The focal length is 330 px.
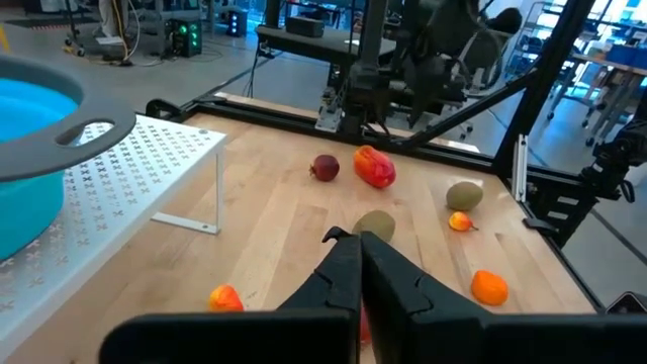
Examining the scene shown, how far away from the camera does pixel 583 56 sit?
422.6cm

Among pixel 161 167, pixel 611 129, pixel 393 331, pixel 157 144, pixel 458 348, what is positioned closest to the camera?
pixel 458 348

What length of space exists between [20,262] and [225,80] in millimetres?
4049

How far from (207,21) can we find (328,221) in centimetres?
618.0

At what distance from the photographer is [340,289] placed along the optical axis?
0.220 ft

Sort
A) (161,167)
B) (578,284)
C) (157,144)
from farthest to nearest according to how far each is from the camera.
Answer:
1. (578,284)
2. (157,144)
3. (161,167)

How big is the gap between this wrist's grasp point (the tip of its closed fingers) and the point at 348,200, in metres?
0.45

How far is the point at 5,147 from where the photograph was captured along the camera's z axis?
0.13 meters

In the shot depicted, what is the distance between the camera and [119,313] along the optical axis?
309 mm

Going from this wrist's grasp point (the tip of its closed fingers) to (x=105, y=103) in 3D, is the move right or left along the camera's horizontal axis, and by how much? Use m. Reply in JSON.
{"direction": "left", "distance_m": 0.134}

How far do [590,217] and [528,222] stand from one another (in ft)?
8.61

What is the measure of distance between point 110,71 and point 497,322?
436.7cm

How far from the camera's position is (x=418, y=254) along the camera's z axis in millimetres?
464

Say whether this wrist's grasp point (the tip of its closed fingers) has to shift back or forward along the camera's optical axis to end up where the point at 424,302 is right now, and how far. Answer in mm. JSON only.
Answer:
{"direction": "back", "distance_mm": 48}

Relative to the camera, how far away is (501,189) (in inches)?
27.51

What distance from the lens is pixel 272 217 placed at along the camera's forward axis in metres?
0.48

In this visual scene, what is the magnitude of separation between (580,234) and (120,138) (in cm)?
289.8

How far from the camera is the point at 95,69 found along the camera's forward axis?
136.12 inches

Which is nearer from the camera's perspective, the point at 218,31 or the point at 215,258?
the point at 215,258

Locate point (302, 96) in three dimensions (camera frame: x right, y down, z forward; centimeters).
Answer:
(-24.4, -93.6, 345.2)

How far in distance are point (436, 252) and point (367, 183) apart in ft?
0.63

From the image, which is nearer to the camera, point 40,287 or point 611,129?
point 40,287

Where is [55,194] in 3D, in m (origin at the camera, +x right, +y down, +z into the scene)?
(-0.165, 0.006, 0.197)

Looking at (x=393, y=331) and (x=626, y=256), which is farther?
(x=626, y=256)

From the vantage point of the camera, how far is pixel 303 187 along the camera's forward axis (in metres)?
0.57

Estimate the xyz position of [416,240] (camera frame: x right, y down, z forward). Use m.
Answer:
(0.135, 0.082, 0.492)

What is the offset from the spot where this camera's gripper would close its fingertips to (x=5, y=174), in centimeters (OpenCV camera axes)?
(-12.4, -2.3, 0.6)
